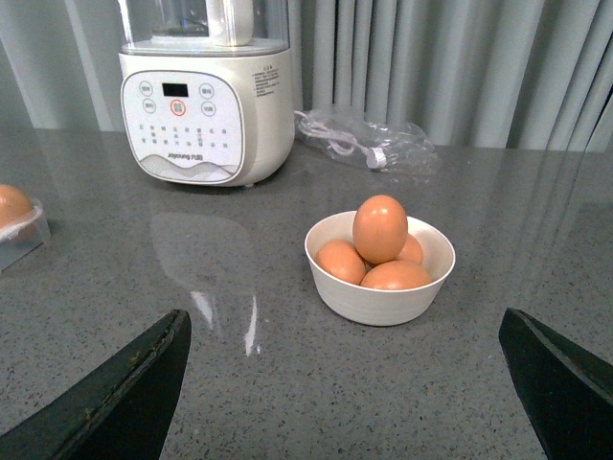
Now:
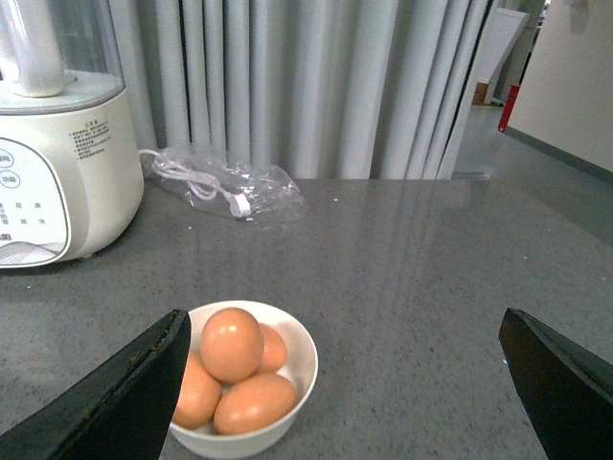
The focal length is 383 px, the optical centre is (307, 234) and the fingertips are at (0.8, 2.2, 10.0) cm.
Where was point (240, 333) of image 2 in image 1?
[390, 216]
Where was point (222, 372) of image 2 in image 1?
[370, 249]
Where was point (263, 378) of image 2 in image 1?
[404, 262]
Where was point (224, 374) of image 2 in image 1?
[371, 252]
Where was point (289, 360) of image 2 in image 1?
[425, 264]
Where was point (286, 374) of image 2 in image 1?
[423, 270]
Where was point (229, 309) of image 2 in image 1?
[382, 196]
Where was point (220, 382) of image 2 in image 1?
[366, 263]
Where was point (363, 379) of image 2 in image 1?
[495, 294]
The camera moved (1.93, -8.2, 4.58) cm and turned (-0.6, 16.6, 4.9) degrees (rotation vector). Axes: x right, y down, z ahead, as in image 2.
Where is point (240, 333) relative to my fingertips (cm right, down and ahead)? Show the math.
Match in image 1: (390, 216)
Lens distortion: small
With the camera's turn undone = (390, 216) rotated by (0.6, -16.6, -4.9) degrees = (276, 210)
Disparity in y = 210 - 333 = -123 px
Pixels from centre = 210 - 234 = -24 px
Depth = (focal length × move down - pixels from centre × move ahead) / disparity = (383 × (-8.2) - (-24) × 4.58) / (-123) = (-3140.6 - (-109.92)) / (-123) = -3030.68 / (-123) = 24.6 cm
Right of the camera = (x - centre x) × depth / focal length = (240 - 307) × 24.6 / 383 = -4.3 cm
Down from the camera = (y - centre y) × depth / focal length = (333 - 234) × 24.6 / 383 = 6.4 cm
Offset = (right, down, depth) - fingertips = (-4.3, 6.4, 24.6) - (0.8, 2.2, 10.0) = (-5.1, 4.2, 14.6) cm
Would closing now pinch that exact spot? no
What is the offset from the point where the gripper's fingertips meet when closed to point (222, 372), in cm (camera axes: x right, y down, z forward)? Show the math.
Match in image 1: (370, 249)
Lens distortion: small
With the camera's turn undone = (370, 249) rotated by (0.6, -16.6, -4.9) degrees = (259, 244)
Disparity in y = 244 - 372 = -128 px
Pixels from centre = 244 - 234 = 10 px
Depth = (focal length × move down - pixels from centre × move ahead) / disparity = (383 × (-8.2) - 10 × 4.58) / (-128) = (-3140.6 - 45.8) / (-128) = -3186.4 / (-128) = 24.9 cm
Right of the camera = (x - centre x) × depth / focal length = (222 - 307) × 24.9 / 383 = -5.5 cm
Down from the camera = (y - centre y) × depth / focal length = (372 - 234) × 24.9 / 383 = 9.0 cm
Offset = (right, down, depth) - fingertips = (-5.5, 9.0, 24.9) - (0.8, 2.2, 10.0) = (-6.3, 6.8, 14.9) cm
Would closing now pinch that exact spot? no
